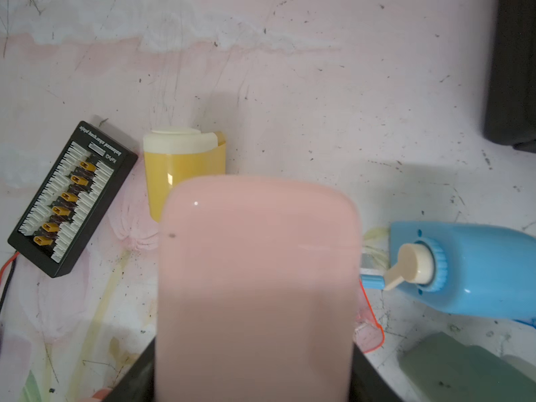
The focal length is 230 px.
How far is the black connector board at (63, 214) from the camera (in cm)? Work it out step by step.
Actual size ≈ 14.2 cm
Edges: (34, 263), (110, 138)
Apparent size = √((110 - 34)² + (263 - 138)²) = 146 px
Distance from the camera = focal length × actual size / apparent size = 230 × 14.2 / 146 = 22.4 cm
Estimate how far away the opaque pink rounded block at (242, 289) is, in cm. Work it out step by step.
Actual size ≈ 4.8 cm
Edges: (159, 287), (356, 294)
Apparent size = √((356 - 159)² + (294 - 287)²) = 197 px
Distance from the camera = focal length × actual size / apparent size = 230 × 4.8 / 197 = 5.6 cm
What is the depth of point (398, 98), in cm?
23.1
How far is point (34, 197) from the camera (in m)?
0.24
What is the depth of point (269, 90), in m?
0.24
